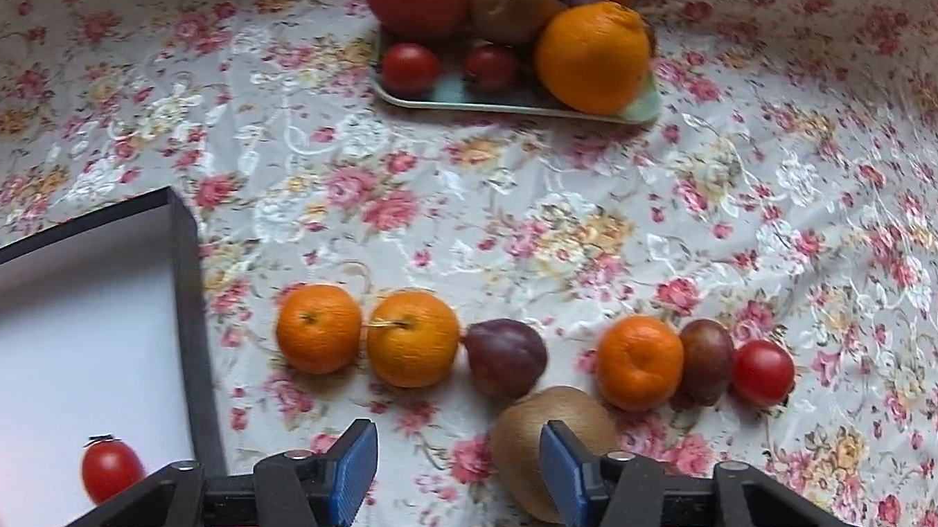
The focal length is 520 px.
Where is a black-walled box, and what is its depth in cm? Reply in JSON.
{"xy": [187, 302], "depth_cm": 21.0}
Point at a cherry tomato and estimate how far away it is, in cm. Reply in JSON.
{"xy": [110, 468], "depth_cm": 18.4}
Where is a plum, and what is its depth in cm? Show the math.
Pixel: (506, 356)
Endpoints: (469, 370), (547, 351)
Size in the image = √((547 - 469)² + (370 - 351)²) = 80 px
Physical size ≈ 3.4 cm
Depth = focal length × physical size / size in the image = 520 × 3.4 / 80 = 22.1 cm
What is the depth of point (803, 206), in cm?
28.6
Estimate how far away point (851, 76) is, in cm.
33.2
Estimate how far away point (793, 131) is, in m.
0.310
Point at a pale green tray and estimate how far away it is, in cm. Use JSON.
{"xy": [510, 99], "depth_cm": 29.2}
